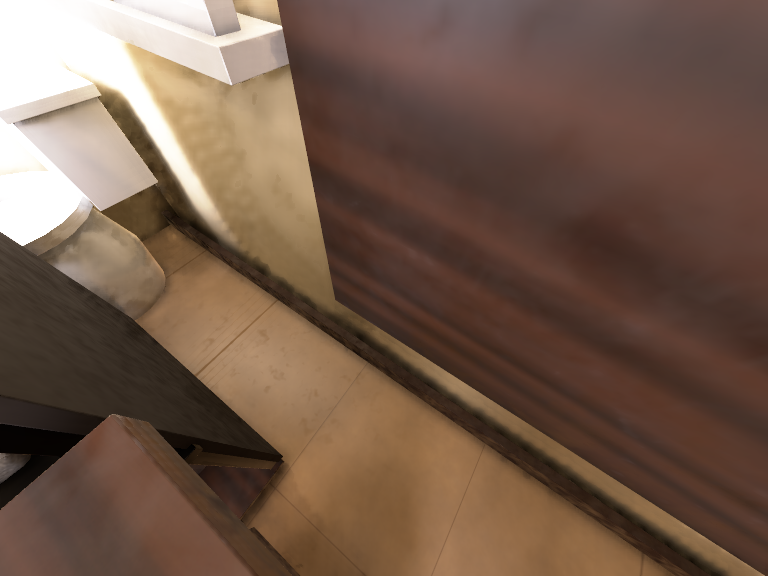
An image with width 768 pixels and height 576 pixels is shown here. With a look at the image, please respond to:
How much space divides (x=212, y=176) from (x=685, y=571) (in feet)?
5.73

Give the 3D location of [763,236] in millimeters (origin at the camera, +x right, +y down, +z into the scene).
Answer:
(147, -20, 107)

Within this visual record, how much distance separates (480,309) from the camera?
235mm

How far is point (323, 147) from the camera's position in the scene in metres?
0.21

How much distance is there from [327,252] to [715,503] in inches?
16.61

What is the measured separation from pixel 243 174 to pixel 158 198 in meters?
0.96

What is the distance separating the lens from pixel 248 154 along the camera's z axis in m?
0.67

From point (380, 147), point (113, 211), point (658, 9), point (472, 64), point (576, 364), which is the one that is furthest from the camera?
point (113, 211)

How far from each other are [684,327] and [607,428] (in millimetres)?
150

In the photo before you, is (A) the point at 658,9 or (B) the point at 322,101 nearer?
(A) the point at 658,9

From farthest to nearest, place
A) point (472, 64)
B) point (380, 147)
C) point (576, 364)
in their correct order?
point (576, 364) → point (380, 147) → point (472, 64)

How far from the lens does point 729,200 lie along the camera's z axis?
10.6 cm

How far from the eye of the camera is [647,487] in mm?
276

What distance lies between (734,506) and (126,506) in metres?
0.44

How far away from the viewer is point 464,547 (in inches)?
31.67

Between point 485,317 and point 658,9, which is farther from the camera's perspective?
point 485,317

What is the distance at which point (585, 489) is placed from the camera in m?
0.89

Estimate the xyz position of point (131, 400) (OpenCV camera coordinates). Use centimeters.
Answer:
(-33.9, 15.1, 37.1)

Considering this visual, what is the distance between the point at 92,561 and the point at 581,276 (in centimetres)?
31.9

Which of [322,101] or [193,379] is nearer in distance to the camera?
[322,101]

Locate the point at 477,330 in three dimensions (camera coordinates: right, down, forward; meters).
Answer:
(0.088, 0.040, 0.259)

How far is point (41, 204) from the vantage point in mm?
924

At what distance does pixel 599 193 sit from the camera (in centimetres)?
12.8
